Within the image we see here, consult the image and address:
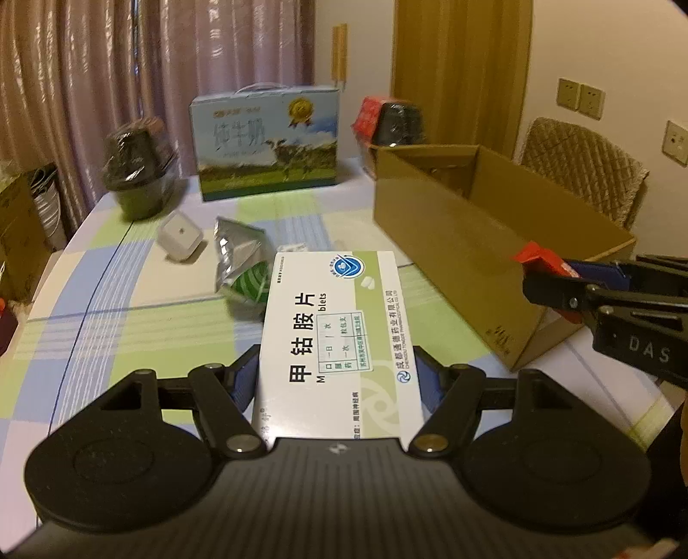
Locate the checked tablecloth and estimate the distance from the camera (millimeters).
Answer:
(128,326), 324 millimeters

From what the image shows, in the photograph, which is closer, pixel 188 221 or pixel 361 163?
pixel 188 221

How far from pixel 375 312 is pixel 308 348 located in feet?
0.12

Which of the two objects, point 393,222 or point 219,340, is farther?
point 393,222

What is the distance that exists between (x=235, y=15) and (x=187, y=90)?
417 mm

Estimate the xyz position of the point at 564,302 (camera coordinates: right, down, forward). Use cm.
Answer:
(12.1, 1.6, 14.1)

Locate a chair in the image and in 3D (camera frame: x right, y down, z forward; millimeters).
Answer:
(589, 168), at (670, -280, 628)

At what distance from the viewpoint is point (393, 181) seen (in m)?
0.43

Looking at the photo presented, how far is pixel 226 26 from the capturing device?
105.5 cm

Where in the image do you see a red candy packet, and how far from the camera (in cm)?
(542, 257), 15.7 cm

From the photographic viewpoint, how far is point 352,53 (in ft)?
2.85

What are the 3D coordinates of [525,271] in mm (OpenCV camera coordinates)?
(111, -1, 169)

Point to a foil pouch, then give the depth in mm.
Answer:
[241,262], 362 mm

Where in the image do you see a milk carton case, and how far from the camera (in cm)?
[264, 142], 54.7 cm

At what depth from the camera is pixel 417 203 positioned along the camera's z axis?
388 mm

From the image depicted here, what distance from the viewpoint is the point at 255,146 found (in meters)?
0.55

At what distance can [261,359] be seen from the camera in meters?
0.14

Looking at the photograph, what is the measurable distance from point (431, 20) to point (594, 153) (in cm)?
55.2

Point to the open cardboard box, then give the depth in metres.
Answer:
(465, 240), 0.317 metres

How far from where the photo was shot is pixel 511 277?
26.3 centimetres

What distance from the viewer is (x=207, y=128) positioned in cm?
49.7

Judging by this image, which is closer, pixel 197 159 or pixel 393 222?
pixel 393 222

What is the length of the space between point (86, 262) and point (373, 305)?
51.5cm
